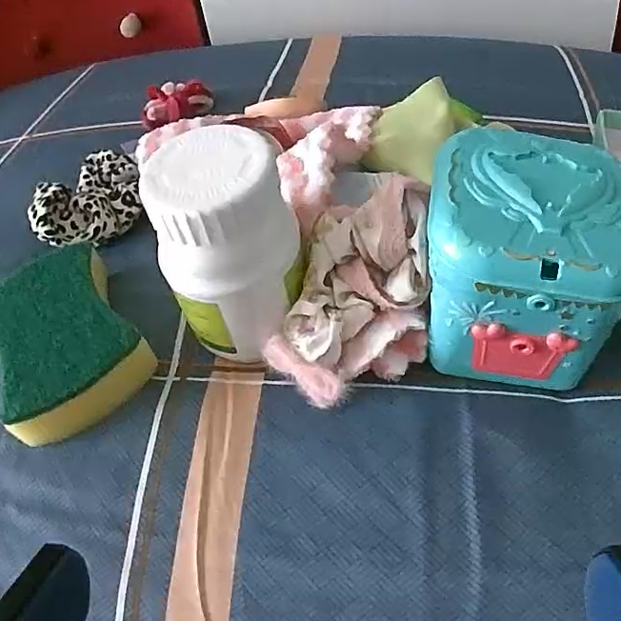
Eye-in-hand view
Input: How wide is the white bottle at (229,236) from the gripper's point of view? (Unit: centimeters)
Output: 5.8 centimeters
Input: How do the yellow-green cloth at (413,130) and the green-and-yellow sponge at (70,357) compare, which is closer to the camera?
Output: the green-and-yellow sponge
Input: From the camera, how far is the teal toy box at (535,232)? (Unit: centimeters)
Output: 18.9 centimeters
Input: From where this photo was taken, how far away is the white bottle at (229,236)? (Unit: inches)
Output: 8.1 inches
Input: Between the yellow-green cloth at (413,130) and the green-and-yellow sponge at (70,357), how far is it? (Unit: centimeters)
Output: 21.1 centimeters
